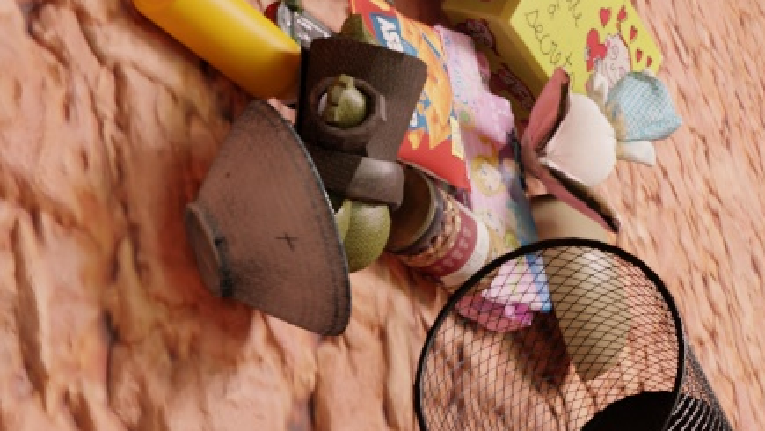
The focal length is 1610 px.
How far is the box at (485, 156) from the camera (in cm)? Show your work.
Edge pixels: (456, 32), (495, 258)
True size ≈ 17.3 cm
Size in the image = √((495 − 456)² + (258 − 32)²) = 229 px
Depth = focal length × true size / size in the image = 1610 × 17.3 / 229 = 121.6 cm
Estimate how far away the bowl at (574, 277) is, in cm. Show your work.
Edge pixels: (554, 197), (594, 379)
True size ≈ 14.7 cm
Size in the image = √((594 − 554)² + (379 − 197)²) = 186 px
Depth = focal length × true size / size in the image = 1610 × 14.7 / 186 = 127.2 cm
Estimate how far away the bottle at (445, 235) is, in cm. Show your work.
Edge pixels: (393, 210), (487, 262)
True size ≈ 7.3 cm
Size in the image = √((487 − 393)² + (262 − 210)²) = 107 px
Depth = focal length × true size / size in the image = 1610 × 7.3 / 107 = 109.8 cm
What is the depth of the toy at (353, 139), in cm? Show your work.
Edge pixels: (387, 49), (348, 270)
True size ≈ 13.5 cm
Size in the image = √((387 − 348)² + (270 − 49)²) = 224 px
Depth = focal length × true size / size in the image = 1610 × 13.5 / 224 = 97.0 cm
